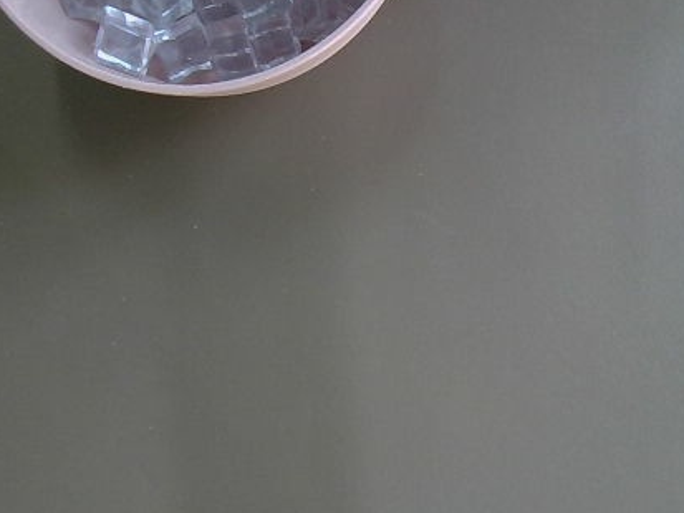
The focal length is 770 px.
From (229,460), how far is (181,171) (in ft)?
0.517

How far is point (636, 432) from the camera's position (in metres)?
0.388

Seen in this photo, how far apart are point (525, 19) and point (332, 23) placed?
11.5 centimetres

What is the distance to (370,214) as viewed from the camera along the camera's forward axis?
1.331 ft

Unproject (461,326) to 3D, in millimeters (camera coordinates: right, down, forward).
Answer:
(63, 37, 399)

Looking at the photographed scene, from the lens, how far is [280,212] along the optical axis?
41.2cm

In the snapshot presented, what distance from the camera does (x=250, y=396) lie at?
0.412 metres

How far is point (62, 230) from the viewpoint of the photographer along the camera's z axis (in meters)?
0.426

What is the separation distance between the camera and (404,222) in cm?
40.4

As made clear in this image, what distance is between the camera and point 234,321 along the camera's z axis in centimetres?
41.4

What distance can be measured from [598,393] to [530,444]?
44mm

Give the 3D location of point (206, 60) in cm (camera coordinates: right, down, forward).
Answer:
(-6.3, -9.1, 36.2)

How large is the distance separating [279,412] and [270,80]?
0.181 m

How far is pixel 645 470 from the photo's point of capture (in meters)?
0.387

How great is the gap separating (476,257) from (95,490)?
0.790ft

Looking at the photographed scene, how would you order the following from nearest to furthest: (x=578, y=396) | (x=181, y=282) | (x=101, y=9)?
1. (x=101, y=9)
2. (x=578, y=396)
3. (x=181, y=282)

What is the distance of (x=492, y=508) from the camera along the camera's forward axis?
39.6 cm

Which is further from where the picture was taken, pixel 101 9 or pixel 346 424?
pixel 346 424

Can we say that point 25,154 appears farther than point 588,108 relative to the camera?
Yes

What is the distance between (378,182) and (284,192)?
51mm

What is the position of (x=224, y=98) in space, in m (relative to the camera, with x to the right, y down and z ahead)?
(-0.063, -0.085, 0.416)

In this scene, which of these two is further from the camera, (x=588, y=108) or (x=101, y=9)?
(x=588, y=108)

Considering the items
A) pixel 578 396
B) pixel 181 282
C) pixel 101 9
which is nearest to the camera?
pixel 101 9
